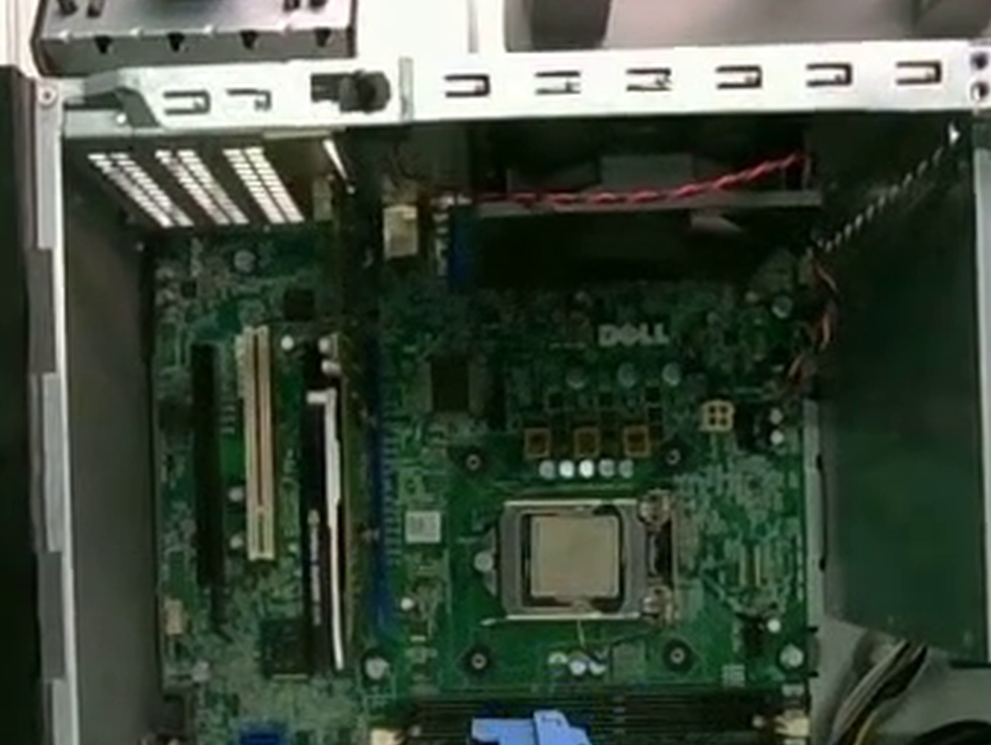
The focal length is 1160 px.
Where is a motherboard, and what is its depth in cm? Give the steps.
Position in the image: (464, 494)
Endpoints: (163, 544), (805, 534)
Span in the image = sqrt((805 - 163)**2 + (544 - 534)**2) = 642 px
True span ~ 24.0 cm
Distance = focal length * true span / span in the image = 1160 * 24.0 / 642 = 43.4 cm
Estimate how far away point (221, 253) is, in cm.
43.5
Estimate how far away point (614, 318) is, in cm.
43.4
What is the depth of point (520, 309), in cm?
43.5
